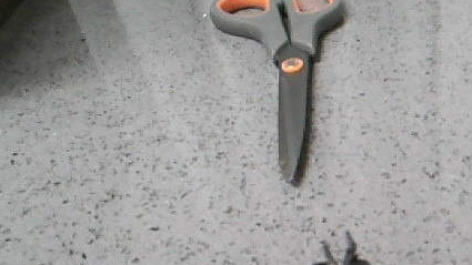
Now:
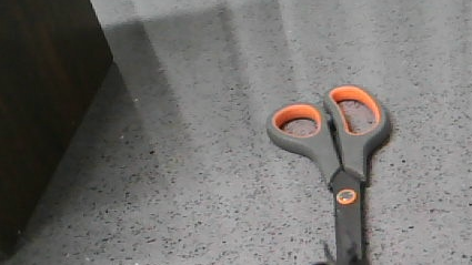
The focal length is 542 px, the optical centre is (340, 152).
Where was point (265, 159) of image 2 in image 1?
[208, 42]
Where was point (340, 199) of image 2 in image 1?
[285, 67]
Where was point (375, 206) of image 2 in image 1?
[325, 78]
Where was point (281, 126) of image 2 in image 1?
[226, 11]
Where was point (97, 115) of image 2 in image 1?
[26, 10]
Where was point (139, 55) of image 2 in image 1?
out of view
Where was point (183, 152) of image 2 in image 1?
[118, 39]
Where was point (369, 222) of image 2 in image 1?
[316, 91]
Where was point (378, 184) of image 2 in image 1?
[328, 60]
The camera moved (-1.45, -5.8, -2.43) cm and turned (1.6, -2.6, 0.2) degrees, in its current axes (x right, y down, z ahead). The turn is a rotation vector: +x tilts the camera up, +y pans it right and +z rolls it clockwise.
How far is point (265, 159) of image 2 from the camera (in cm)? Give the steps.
Match in image 1: (208, 42)
Lens distortion: small
With the camera's turn undone = (208, 42) rotated by (-1.6, 2.6, -0.2) degrees = (234, 59)
Disparity in y = 59 − 159 = -100 px
Pixels from centre = 59 − 152 = -93 px
Depth = (focal length × move down − pixels from centre × move ahead) ÷ disparity = (542 × (-5.8) − (-93) × (-2.43)) ÷ (-100) = (-3143.6 − 225.99) ÷ (-100) = -3369.59 ÷ (-100) = 33.7 cm
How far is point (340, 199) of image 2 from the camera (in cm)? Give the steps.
Match in image 1: (285, 67)
Lens distortion: small
With the camera's turn undone = (285, 67) rotated by (-1.6, 2.6, -0.2) degrees = (310, 83)
Disparity in y = 83 − 199 = -116 px
Pixels from centre = 83 − 152 = -69 px
Depth = (focal length × move down − pixels from centre × move ahead) ÷ disparity = (542 × (-5.8) − (-69) × (-2.43)) ÷ (-116) = (-3143.6 − 167.67) ÷ (-116) = -3311.27 ÷ (-116) = 28.5 cm
